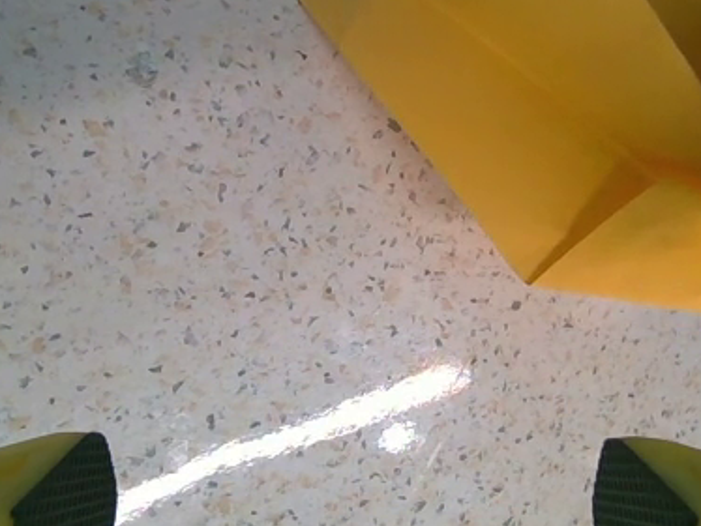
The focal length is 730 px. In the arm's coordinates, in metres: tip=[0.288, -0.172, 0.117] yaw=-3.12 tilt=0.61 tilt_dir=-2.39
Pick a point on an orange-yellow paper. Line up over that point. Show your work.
Orange-yellow paper: pixel (598, 49)
Going straight down, the gripper lands at: (162, 306)
Error right in the picture ≈ 0.097 m
Error up in the picture ≈ 0.066 m
Picture right, in the arm's axes = (cos(yaw), sin(yaw)) = (cos(-3.12), sin(-3.12)) = (-1.000, -0.022)
Picture up, in the arm's axes = (-sin(yaw), cos(yaw)) = (0.022, -1.000)
Move = error right × picture right + error up × picture up = 0.097 × (-1.000, -0.022) + 0.066 × (0.022, -1.000) = (-0.096, -0.068) m
New position = tip + move = (0.288, -0.172) + (-0.096, -0.068) = (0.192, -0.240) m
Distance to move = √((-0.096)² + (-0.068)²) = 0.118 m
Lined up before the move (within 0.02 m)? 0.118 ≥ 0.02, so no
